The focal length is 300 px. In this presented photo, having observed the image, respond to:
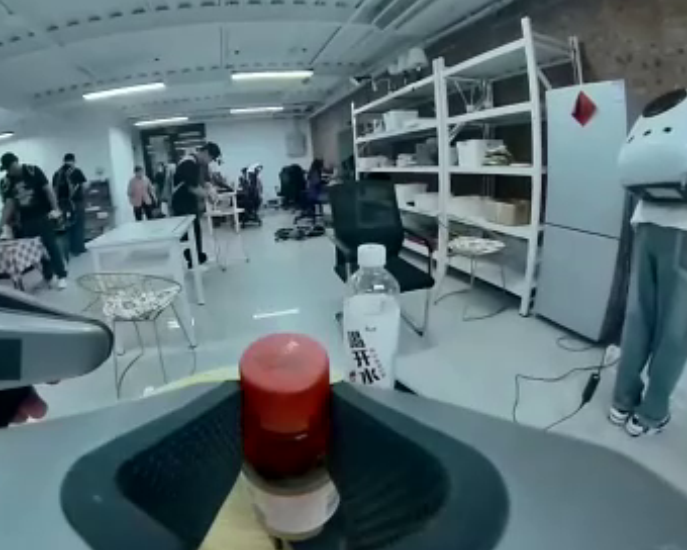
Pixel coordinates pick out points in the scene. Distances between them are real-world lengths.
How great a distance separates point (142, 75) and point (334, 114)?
3297mm

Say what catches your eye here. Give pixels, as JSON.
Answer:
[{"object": "bottle", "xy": [283, 433]}]

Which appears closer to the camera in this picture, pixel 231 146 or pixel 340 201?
pixel 340 201

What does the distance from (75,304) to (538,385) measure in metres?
3.690

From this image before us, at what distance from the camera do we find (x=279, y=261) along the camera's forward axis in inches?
139.35

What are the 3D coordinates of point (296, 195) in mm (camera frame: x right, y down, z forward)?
(-809, -1394, 5154)

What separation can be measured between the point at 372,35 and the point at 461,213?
274.5 centimetres

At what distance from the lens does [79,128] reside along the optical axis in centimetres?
363.1

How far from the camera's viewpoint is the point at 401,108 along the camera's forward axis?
365.6 cm

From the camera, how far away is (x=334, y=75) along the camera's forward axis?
447.2 cm

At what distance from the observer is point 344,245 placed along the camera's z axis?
169.5cm

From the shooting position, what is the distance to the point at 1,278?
6.650 feet

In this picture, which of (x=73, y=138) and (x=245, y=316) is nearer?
(x=245, y=316)

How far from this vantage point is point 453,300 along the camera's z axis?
2.426m

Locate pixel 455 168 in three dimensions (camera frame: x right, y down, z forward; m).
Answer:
(0.976, -0.874, 2.489)

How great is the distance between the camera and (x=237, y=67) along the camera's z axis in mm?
3936

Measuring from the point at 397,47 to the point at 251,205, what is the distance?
342.2cm

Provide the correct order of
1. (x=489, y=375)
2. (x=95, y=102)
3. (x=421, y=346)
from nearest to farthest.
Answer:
1. (x=489, y=375)
2. (x=421, y=346)
3. (x=95, y=102)
